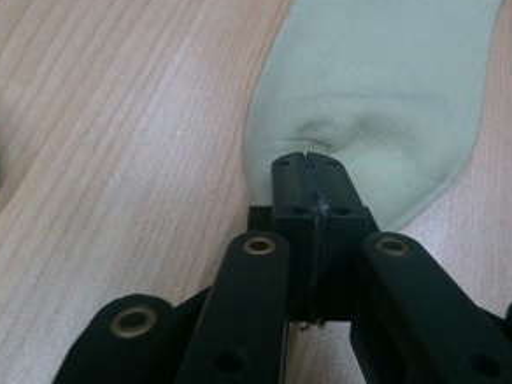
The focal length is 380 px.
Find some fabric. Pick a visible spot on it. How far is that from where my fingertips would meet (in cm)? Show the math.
Where the fingertips would meet: pixel (300, 199), depth ≈ 11.4 cm
Fabric: pixel (379, 76), depth ≈ 11.8 cm
Ahead = object depth - fingertip depth = 11.8 - 11.4 = 0.4 cm
Right of the fingertips ≈ 2.5 cm
Down from the fingertips ≈ -3.8 cm
Straight-line distance = sqrt(ahead^2 + right^2 + down^2) = sqrt(0.4^2 + 2.5^2 + (-3.8)^2) = 4.6 cm
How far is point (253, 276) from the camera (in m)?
0.063
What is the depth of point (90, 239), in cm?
10.8
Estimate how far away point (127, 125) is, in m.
0.125
